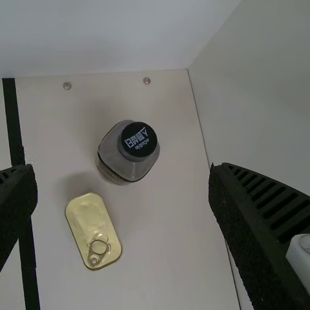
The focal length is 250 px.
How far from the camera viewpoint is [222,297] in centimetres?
41.7

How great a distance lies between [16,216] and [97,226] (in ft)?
0.853

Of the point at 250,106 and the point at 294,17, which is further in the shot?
the point at 250,106

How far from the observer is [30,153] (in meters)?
0.377

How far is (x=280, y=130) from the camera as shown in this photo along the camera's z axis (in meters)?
0.301

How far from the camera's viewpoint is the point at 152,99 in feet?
1.488

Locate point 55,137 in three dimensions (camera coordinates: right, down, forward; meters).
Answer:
(-0.157, -0.028, 0.392)

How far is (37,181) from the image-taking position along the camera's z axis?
371mm

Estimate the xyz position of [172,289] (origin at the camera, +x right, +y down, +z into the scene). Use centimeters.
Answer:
(2.7, 21.0, 39.7)

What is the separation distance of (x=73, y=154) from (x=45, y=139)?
4.9 cm

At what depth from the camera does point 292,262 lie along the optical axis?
62mm

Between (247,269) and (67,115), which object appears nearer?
(247,269)

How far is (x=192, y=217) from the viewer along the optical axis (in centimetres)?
43.1

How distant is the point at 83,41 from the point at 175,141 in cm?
21.7

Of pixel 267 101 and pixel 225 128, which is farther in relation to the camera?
pixel 225 128

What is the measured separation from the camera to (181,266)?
408 millimetres

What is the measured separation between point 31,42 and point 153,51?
0.183 meters
